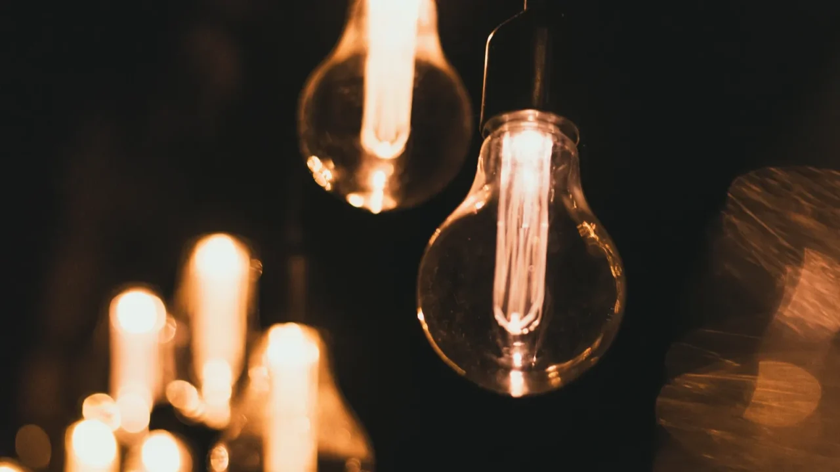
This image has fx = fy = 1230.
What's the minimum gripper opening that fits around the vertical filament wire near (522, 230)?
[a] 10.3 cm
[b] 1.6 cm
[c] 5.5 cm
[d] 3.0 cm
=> b
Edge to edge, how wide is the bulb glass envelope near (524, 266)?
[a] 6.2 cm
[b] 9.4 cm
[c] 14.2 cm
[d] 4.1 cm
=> a
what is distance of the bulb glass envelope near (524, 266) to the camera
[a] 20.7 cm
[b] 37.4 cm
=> b
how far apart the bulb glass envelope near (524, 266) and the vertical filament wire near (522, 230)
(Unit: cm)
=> 1.2 cm
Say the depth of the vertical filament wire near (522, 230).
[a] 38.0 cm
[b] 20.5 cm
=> a
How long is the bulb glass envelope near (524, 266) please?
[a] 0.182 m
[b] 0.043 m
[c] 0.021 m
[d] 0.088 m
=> d
